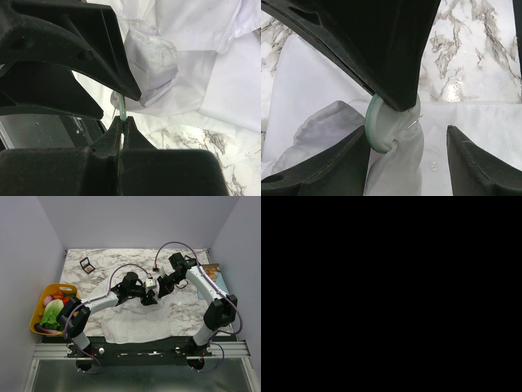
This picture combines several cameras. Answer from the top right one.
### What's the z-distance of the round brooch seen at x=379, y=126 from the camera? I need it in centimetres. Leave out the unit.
13.0

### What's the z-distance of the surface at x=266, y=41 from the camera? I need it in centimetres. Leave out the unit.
34.7

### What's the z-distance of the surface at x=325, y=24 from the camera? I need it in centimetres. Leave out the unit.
7.6

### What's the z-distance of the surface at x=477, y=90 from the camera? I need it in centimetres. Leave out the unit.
32.9

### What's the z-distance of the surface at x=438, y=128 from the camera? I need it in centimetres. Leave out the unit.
30.1

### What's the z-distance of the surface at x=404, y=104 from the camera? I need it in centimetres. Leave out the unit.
13.3

